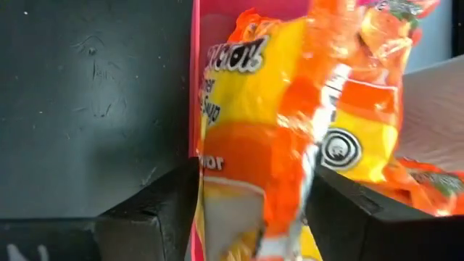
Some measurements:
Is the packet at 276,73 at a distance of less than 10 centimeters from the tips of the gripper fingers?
Yes.

